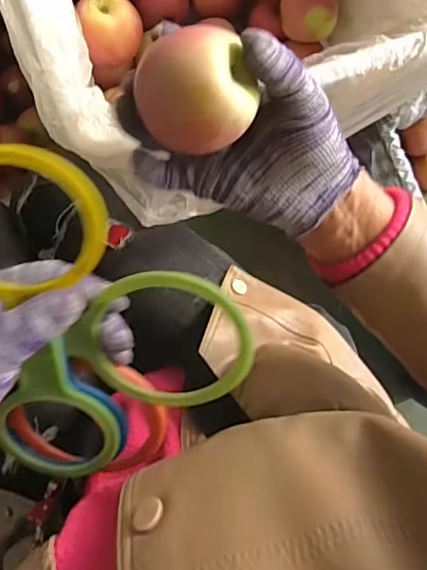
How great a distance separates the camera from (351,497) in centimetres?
22.6

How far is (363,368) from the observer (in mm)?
507

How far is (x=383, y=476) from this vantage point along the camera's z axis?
0.229 meters

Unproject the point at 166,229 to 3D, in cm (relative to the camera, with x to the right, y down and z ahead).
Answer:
(-4.8, -6.1, 49.5)

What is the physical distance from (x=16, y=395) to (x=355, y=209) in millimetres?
233

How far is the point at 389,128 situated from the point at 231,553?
1.846ft

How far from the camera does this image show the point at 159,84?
9.57 inches

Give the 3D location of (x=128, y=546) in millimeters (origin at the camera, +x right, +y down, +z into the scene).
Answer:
(-39, 104, 250)

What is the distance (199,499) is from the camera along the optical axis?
252 mm

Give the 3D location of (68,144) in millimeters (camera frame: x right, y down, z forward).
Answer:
(-107, -106, 346)

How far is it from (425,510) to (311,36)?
1.532 feet

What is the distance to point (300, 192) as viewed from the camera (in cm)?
29.3

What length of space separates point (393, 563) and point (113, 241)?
1.132ft

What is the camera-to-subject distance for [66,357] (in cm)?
30.6

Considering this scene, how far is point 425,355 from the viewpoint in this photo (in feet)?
1.115

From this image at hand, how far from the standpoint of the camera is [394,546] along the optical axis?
207mm
